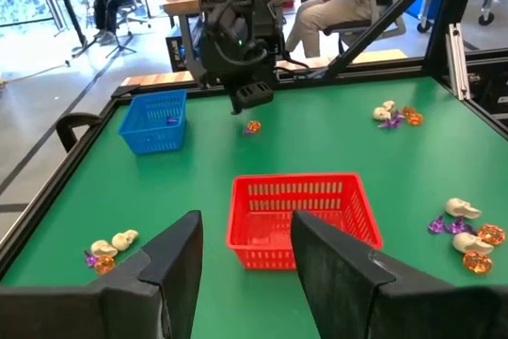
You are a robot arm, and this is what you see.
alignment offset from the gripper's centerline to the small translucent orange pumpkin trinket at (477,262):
10.2 inches right and 5.5 inches down.
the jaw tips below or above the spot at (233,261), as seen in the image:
Above.
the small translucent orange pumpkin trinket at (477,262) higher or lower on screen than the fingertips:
Lower.
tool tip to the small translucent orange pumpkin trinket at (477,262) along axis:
6.6 inches.
